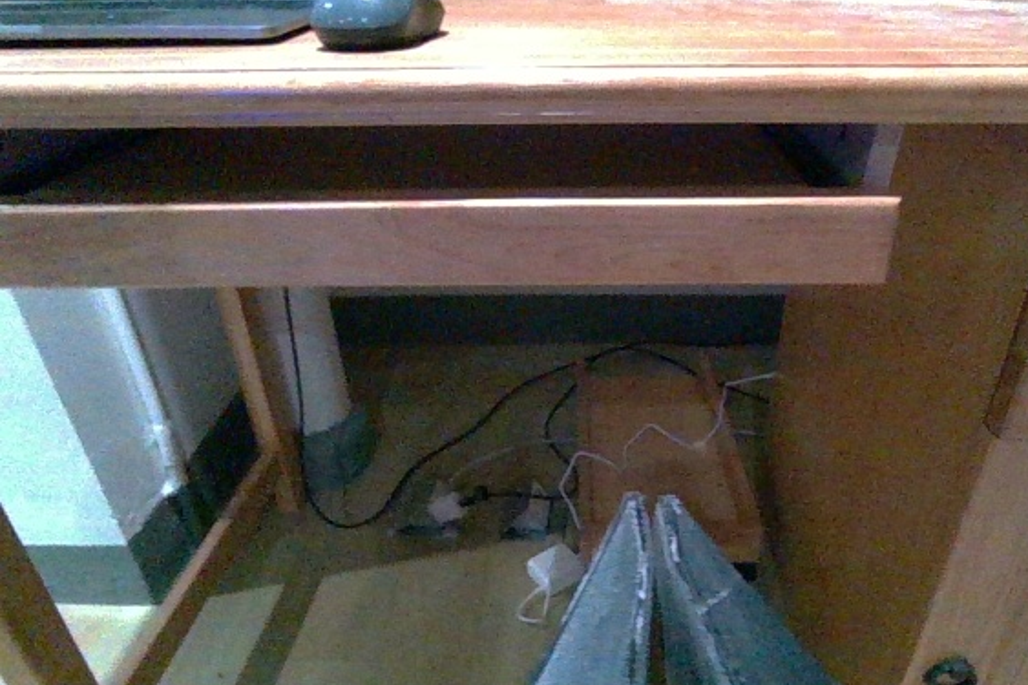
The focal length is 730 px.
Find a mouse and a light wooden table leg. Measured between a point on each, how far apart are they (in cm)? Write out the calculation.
Mouse: at (371, 8), depth ≈ 39.6 cm
Light wooden table leg: at (46, 674), depth ≈ 64.0 cm
Gap in the image plane ≈ 59.5 cm
Depth gap = 64.0 - 39.6 = 24.4 cm
Straight-line distance = √(gap in the image plane² + depth gap²) = √(59.5² + 24.4²) = 64.3 cm
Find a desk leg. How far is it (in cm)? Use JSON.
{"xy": [258, 358], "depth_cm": 113.4}
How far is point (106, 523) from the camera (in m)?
0.975
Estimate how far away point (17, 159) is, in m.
0.378
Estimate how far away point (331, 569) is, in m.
1.169
